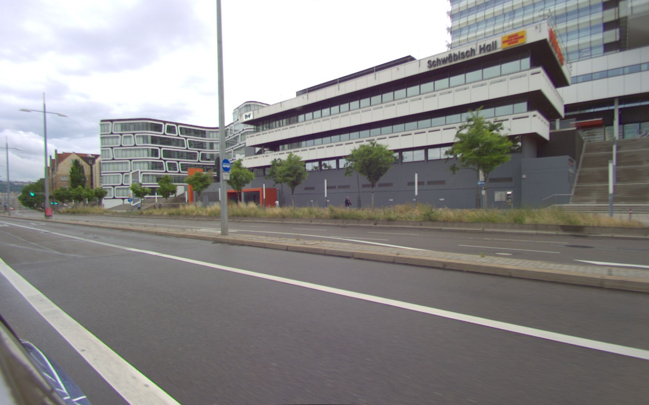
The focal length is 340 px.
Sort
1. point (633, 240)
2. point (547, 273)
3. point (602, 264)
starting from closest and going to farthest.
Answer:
point (547, 273) → point (602, 264) → point (633, 240)

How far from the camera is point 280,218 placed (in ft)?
96.9

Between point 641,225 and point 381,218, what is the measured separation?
12878 millimetres

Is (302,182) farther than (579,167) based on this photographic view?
No

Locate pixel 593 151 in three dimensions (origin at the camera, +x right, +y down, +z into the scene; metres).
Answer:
(34.71, -6.15, 42.67)

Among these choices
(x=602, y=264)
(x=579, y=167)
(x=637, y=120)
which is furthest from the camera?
(x=637, y=120)

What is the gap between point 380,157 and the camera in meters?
25.0

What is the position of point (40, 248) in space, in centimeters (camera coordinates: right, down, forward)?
(-1274, 208, 1538)

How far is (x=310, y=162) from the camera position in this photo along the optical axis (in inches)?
2149

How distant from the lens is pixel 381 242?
14842 mm

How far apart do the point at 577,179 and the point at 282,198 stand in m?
38.0

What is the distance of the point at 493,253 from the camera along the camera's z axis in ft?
34.7

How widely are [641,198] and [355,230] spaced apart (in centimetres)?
2599

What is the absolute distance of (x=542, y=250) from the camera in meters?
11.0

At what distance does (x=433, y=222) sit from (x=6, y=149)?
258 ft

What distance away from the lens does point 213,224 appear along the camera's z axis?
34579mm

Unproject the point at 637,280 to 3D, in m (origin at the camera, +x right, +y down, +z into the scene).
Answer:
(5.33, 1.30, 5.66)

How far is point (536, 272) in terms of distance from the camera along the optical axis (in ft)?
21.5

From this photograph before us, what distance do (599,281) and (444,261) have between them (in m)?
2.92

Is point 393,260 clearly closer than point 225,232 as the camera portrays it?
Yes

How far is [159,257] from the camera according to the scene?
37.1 ft

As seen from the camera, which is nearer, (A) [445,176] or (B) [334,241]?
(B) [334,241]

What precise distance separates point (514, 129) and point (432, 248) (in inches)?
1142
